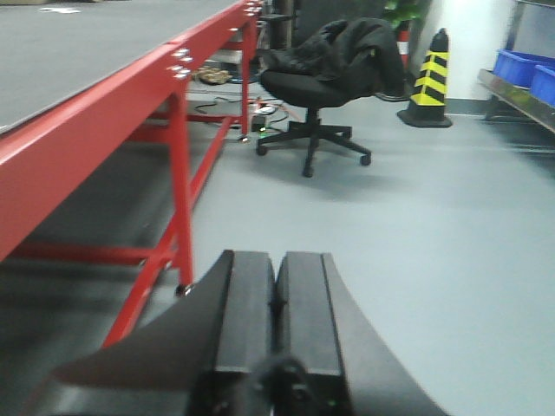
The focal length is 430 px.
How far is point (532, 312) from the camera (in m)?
1.387
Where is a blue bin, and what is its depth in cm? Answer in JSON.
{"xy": [542, 88], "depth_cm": 237.3}
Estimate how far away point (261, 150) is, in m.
2.388
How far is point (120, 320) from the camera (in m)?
1.065
